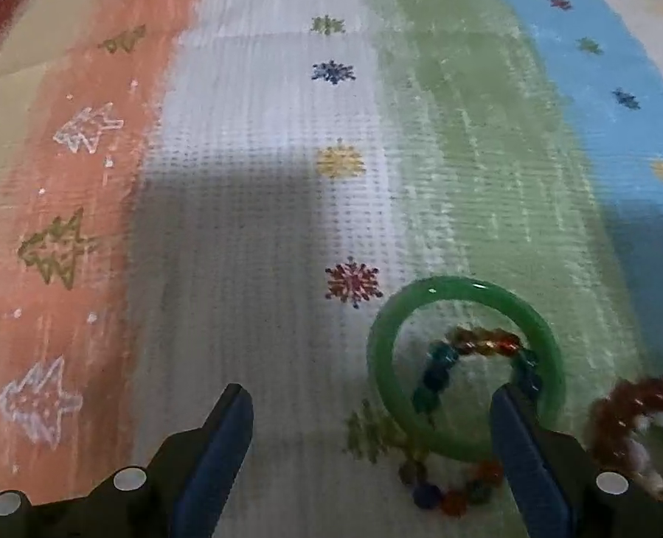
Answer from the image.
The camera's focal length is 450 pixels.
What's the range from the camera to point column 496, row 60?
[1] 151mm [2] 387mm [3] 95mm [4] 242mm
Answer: [4] 242mm
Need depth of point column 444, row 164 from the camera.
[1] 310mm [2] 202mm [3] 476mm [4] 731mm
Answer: [2] 202mm
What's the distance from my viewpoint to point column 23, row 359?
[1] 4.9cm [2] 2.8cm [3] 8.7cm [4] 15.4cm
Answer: [4] 15.4cm
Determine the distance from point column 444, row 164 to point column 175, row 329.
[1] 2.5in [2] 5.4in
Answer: [2] 5.4in
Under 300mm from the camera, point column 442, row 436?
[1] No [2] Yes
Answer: [2] Yes
